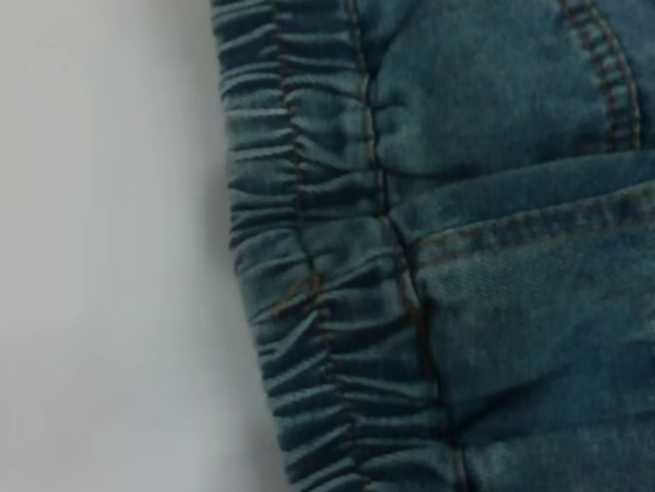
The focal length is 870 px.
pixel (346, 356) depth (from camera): 217 mm
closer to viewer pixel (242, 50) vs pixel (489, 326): pixel (489, 326)
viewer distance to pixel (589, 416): 212 mm
